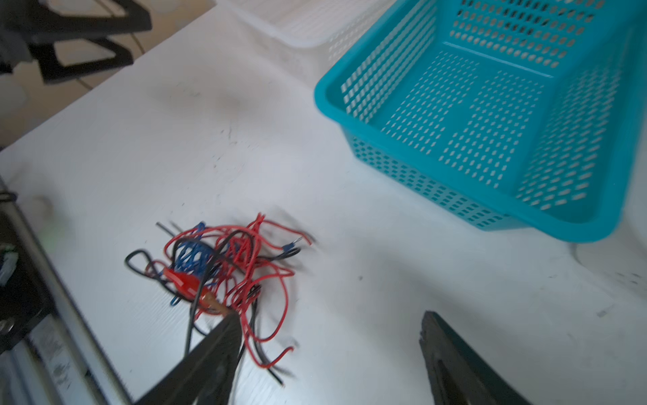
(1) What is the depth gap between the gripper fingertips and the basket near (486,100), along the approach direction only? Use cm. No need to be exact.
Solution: 31 cm
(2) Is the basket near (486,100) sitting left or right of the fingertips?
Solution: right
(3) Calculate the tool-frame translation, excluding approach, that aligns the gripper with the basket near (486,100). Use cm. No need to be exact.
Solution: 24 cm to the right, 6 cm up
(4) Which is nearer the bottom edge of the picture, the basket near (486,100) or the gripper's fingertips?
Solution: the gripper's fingertips
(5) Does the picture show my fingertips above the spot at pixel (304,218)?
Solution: no
